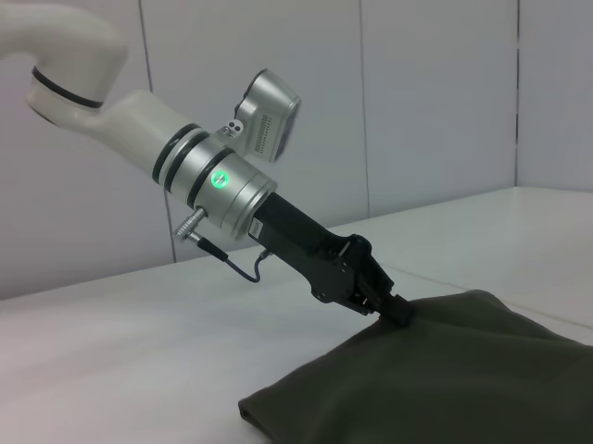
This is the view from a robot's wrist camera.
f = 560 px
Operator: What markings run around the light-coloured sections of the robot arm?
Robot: Dark bands circle the arm at its joints.
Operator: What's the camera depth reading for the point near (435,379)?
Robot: Roughly 16.7 inches
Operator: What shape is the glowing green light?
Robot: A round ring
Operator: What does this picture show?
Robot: A white and silver robot arm with a black gripper is holding a piece of dark fabric over a white surface.
